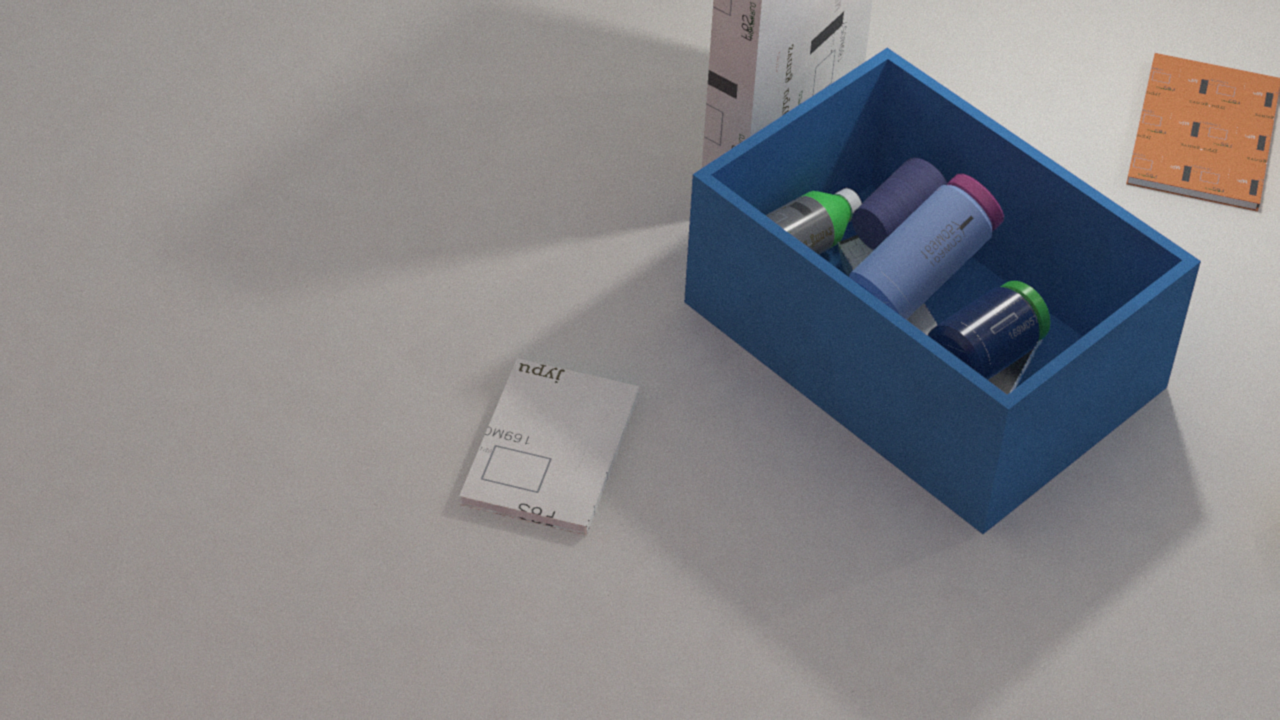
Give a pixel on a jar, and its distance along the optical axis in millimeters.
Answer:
[995, 328], 2390 millimeters

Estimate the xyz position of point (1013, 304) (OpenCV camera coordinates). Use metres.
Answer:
(0.330, -0.049, 2.409)

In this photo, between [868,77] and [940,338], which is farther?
[868,77]

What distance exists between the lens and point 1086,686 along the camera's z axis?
231.2 cm

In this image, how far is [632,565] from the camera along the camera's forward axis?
93.79 inches

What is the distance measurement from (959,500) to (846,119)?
404 mm

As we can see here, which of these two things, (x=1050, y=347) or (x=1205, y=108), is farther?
(x=1205, y=108)

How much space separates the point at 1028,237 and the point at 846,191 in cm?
17.9

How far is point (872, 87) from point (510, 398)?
0.462m

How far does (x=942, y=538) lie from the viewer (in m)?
2.414

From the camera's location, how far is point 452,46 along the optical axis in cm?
282.8

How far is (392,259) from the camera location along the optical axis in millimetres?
2620

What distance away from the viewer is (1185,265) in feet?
7.914

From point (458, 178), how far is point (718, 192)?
351 mm

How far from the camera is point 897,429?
95.81 inches

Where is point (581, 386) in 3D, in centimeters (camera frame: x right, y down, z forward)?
(-5.4, 2.4, 250.2)

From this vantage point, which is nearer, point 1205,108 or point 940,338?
point 940,338

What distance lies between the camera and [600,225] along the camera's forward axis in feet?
8.729
